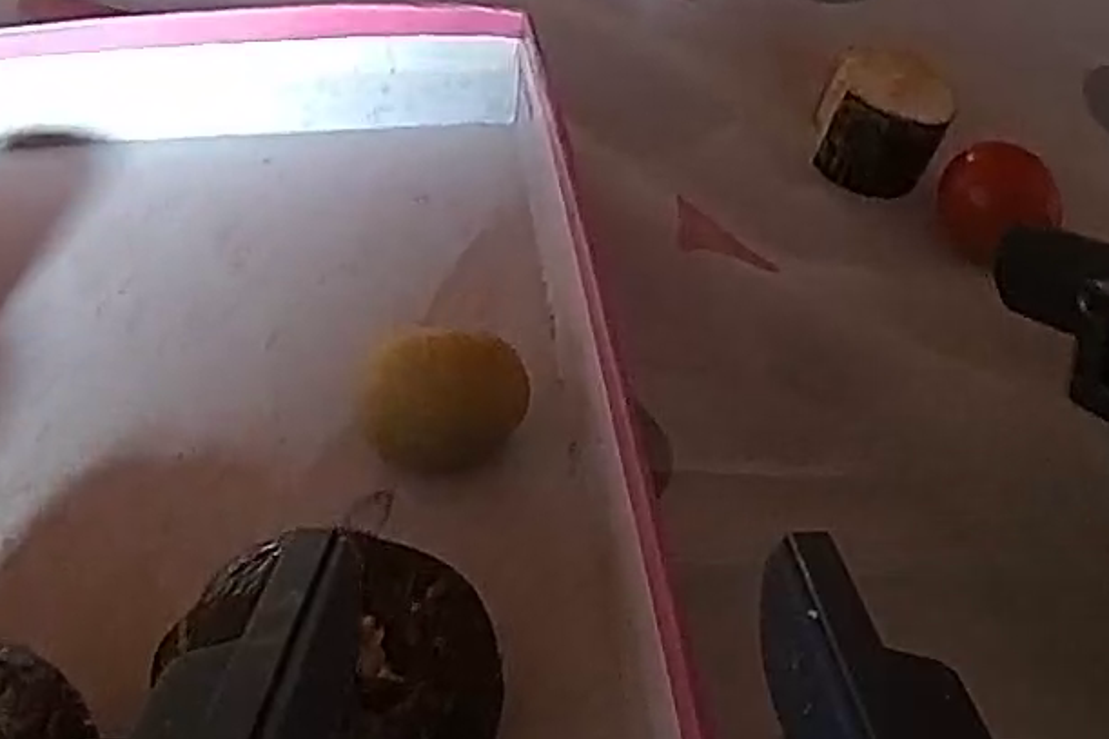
Suppose the red fruit at 1002,193 slid a tiny bit right within the picture. Would its on-screen distance from the yellow fruit at 449,396 grow? yes
To find the yellow fruit at 449,396 in the image after spotting the red fruit at 1002,193, should I look right or left? left
